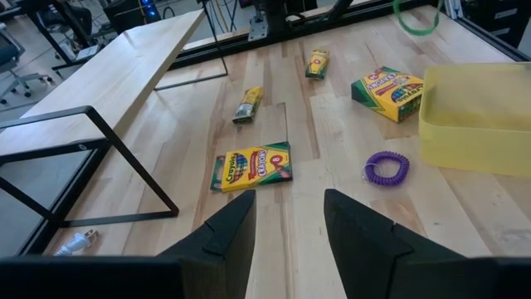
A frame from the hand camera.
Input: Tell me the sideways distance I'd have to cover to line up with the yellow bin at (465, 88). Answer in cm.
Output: It's 25.1cm to the right.
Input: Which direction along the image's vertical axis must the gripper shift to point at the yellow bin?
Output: In the picture, up.
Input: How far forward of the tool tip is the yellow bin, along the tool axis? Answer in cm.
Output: It's 26.4cm.
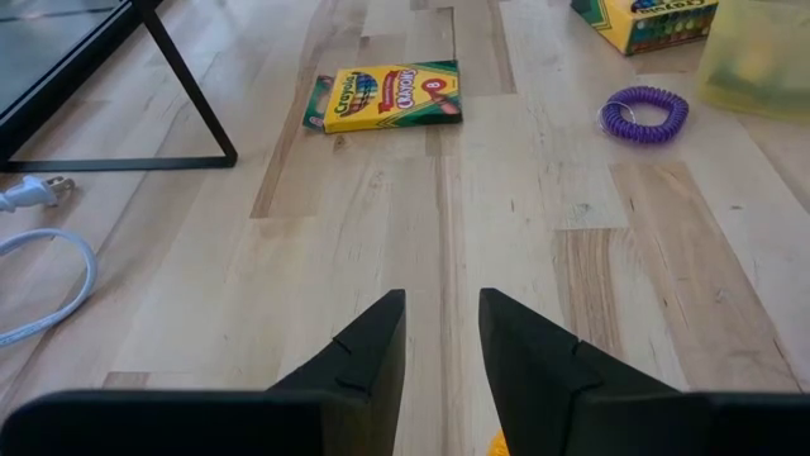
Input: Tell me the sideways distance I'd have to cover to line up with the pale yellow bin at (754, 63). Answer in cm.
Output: It's 18.5cm to the right.
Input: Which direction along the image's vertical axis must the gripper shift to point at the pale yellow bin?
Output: In the picture, up.
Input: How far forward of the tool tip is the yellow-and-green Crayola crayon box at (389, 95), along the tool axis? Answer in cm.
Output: It's 21.9cm.
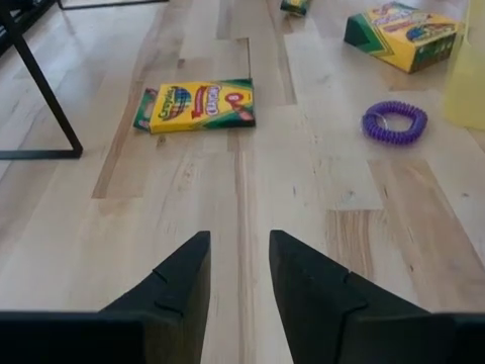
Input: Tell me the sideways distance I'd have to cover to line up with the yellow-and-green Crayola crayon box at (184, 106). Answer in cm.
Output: It's 3.9cm to the left.
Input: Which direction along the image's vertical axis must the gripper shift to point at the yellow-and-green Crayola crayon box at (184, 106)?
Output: In the picture, up.
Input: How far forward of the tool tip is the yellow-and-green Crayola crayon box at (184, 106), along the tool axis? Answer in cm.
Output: It's 22.6cm.
